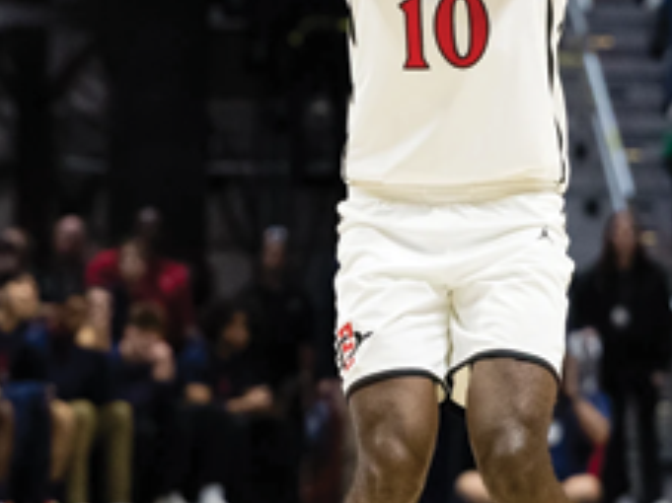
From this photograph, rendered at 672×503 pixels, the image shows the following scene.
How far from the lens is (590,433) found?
17.2 m

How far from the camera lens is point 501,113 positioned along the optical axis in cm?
534

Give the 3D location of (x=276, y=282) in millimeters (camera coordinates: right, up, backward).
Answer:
(-370, -194, -18592)

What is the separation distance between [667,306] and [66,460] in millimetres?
3598

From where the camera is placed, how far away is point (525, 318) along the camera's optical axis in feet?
17.3

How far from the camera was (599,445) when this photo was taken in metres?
17.4

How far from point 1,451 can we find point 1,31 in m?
6.14

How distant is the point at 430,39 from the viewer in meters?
5.36

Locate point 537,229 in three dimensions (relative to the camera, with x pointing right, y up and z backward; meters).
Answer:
(0.36, 0.04, -5.35)

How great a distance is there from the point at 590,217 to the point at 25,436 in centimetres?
478

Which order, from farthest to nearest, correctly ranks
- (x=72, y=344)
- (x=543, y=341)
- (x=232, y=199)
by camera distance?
(x=232, y=199)
(x=72, y=344)
(x=543, y=341)

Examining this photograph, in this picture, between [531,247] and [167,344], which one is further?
[167,344]

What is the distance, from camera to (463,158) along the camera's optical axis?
5326mm

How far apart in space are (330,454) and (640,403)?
198 cm

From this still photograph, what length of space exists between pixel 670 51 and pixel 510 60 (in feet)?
47.2

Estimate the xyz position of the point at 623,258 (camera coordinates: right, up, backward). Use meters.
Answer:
(1.68, -0.04, -17.42)

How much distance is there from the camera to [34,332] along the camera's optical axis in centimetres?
1704

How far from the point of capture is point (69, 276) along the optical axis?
61.0 feet

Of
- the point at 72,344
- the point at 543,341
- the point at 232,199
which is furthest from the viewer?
the point at 232,199

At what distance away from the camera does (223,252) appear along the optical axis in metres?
21.4

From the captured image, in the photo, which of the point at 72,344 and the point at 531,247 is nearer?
the point at 531,247

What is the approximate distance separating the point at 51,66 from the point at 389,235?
17.0 metres
